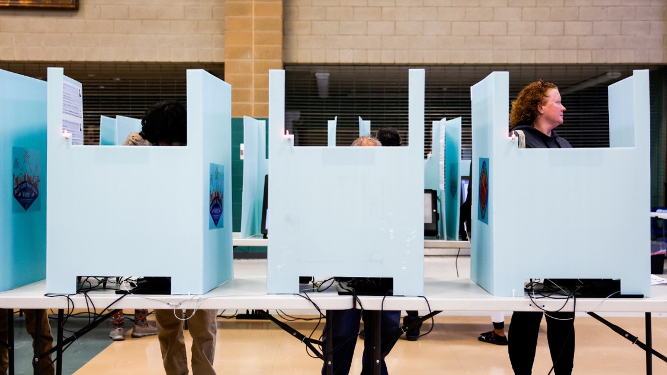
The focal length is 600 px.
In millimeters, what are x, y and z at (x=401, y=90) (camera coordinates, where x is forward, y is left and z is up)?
(7009, -803, 1144)

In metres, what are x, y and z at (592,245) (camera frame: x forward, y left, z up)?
(1.76, -0.76, -0.17)

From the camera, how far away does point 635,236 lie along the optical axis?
1.76 meters

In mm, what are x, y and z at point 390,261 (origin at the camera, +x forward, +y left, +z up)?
(1731, -164, -215)

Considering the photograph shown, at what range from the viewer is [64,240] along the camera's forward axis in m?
1.76

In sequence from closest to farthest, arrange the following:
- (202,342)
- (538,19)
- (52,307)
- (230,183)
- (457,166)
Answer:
(52,307), (230,183), (202,342), (457,166), (538,19)

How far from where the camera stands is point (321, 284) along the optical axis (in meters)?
1.90

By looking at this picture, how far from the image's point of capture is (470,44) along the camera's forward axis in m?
6.64

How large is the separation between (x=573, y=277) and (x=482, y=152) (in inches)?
18.8

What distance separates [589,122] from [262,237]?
481 centimetres

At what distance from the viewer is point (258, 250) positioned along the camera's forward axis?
635 cm

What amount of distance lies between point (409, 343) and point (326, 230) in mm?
2312

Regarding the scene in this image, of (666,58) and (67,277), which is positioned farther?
(666,58)

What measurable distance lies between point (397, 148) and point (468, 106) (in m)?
5.53

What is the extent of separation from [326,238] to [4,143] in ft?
3.36

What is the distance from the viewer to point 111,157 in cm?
175

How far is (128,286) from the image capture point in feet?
6.28

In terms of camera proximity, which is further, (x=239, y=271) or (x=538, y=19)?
(x=538, y=19)

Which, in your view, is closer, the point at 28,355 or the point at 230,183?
the point at 230,183

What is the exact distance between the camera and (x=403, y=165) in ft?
5.65

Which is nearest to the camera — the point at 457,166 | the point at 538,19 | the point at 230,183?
the point at 230,183

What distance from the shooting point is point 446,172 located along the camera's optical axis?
3448 mm

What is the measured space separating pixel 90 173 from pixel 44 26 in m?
5.72
